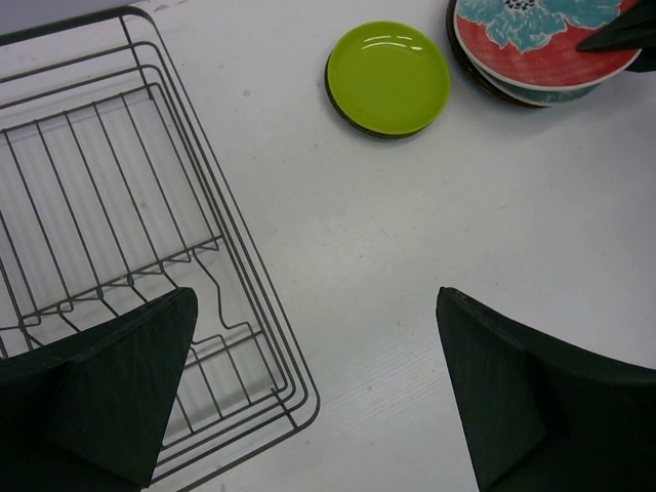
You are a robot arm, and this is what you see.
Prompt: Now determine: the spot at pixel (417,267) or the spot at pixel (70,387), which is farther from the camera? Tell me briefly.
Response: That would be the spot at pixel (417,267).

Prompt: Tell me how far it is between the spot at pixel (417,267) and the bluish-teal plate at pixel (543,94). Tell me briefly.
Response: approx 25.1 cm

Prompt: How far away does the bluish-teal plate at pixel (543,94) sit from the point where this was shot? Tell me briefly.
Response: The bluish-teal plate at pixel (543,94) sits about 46.6 cm away.

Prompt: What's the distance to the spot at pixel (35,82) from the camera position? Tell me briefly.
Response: Roughly 44.2 cm.

